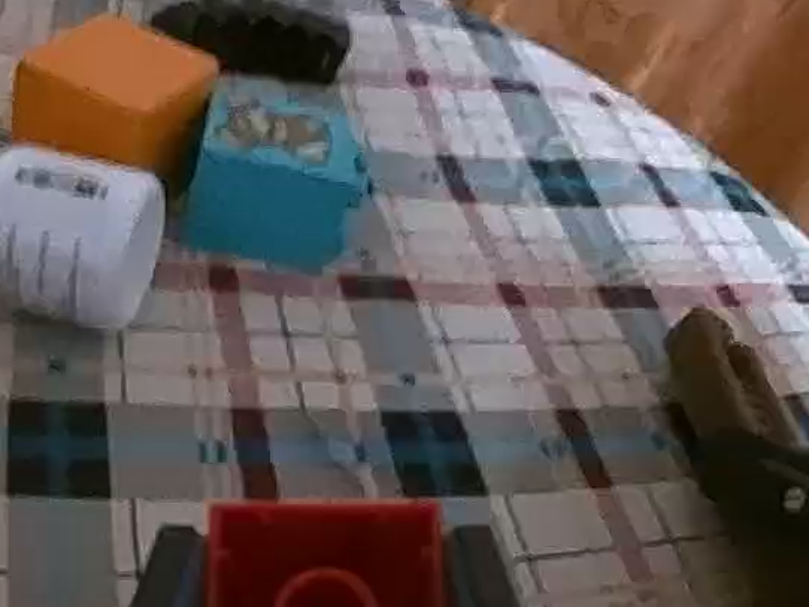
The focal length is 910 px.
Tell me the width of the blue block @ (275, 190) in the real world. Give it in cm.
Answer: approx. 4.2 cm
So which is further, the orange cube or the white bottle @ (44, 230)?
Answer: the orange cube
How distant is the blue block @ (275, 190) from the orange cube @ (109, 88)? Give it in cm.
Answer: approx. 4.7 cm
